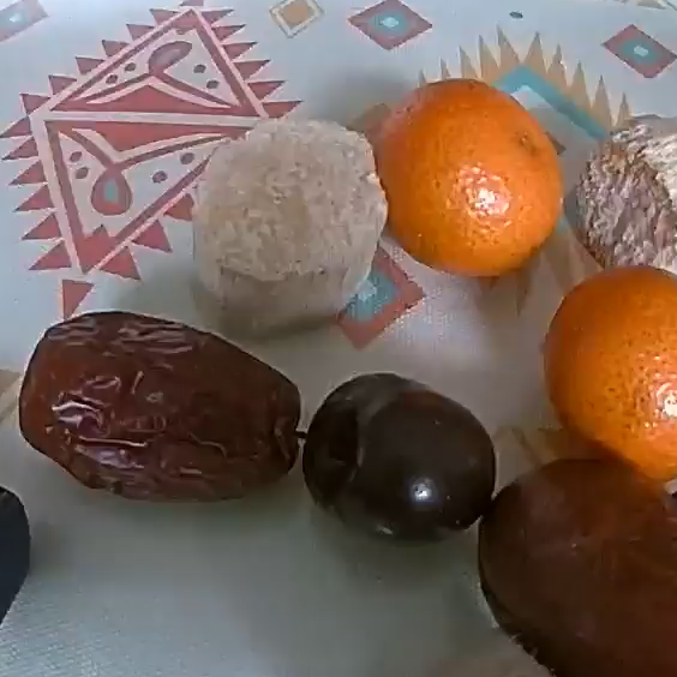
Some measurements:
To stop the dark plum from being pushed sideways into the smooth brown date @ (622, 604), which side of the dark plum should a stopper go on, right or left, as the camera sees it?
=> Right.
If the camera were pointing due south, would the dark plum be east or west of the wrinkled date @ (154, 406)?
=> West.
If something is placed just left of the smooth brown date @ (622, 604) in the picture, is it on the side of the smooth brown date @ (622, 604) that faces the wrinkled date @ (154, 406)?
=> Yes.
